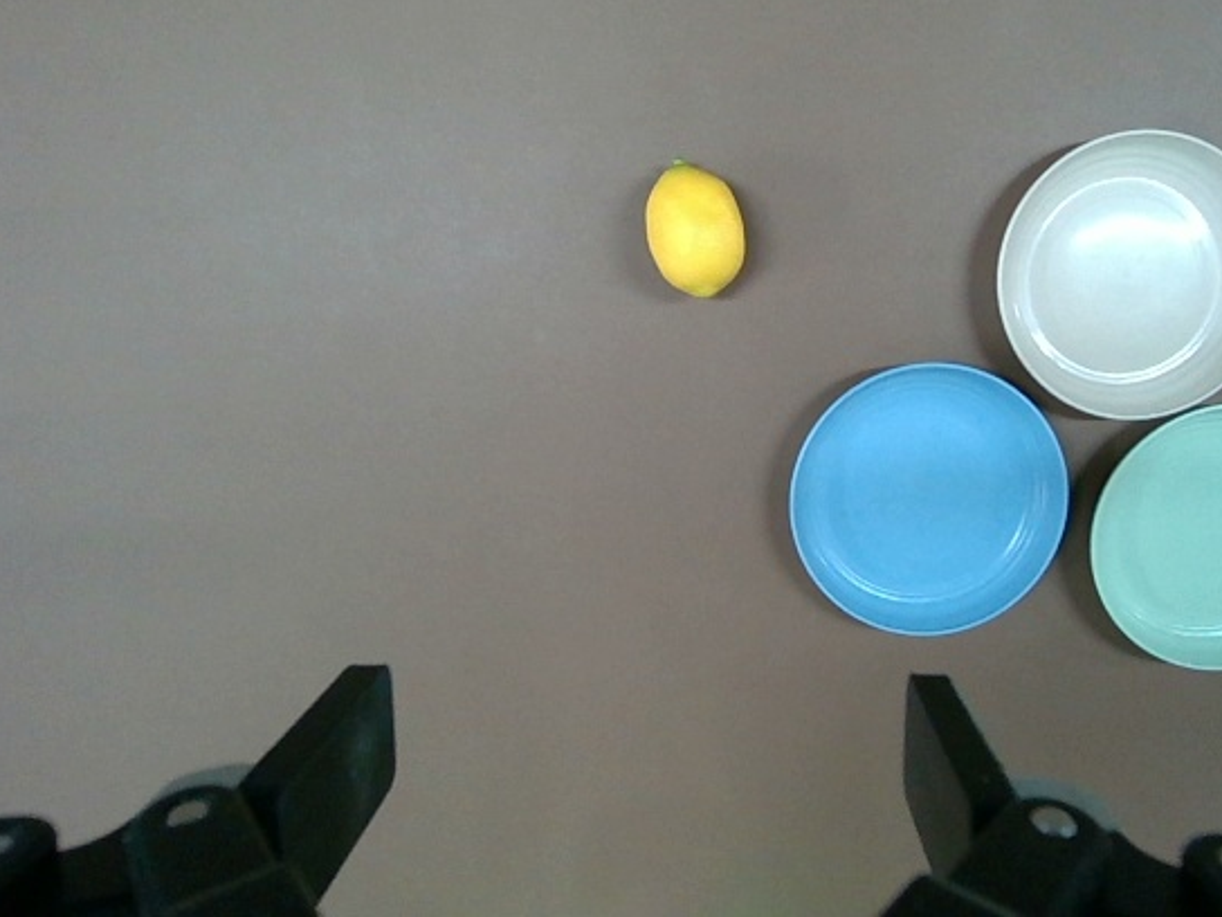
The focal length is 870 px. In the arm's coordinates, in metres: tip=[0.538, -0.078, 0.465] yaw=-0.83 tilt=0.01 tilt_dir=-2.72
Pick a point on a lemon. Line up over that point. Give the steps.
Lemon: at (690, 219)
Going straight down, the gripper lands at: (694, 409)
Gap right in the image ≈ 0.001 m
Gap up in the image ≈ 0.130 m
Image right, in the arm's axes = (cos(yaw), sin(yaw)) = (cos(-0.83), sin(-0.83)) = (0.675, -0.738)
Image up, in the arm's axes = (-sin(yaw), cos(yaw)) = (0.738, 0.675)
Move = gap right * image right + gap up * image up = 0.001 * (0.675, -0.738) + 0.130 * (0.738, 0.675) = (0.097, 0.087) m
Goal = tip + move = (0.538, -0.078) + (0.097, 0.087) = (0.635, 0.009) m
Distance to move = sqrt(0.097^2 + 0.087^2) = 0.130 m
Lined up to begin with (within 0.02 m)? 0.130 >= 0.02, so no
